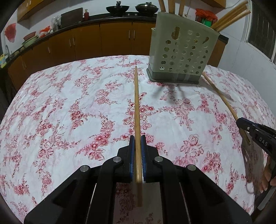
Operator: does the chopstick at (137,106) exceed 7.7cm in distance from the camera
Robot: Yes.
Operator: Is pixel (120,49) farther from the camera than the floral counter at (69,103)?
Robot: Yes.
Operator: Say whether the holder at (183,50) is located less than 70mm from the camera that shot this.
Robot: No.
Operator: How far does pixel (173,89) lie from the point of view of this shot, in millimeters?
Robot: 207mm.
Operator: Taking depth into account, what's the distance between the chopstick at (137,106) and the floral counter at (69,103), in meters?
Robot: 0.125m.
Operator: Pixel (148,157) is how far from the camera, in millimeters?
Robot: 80mm.
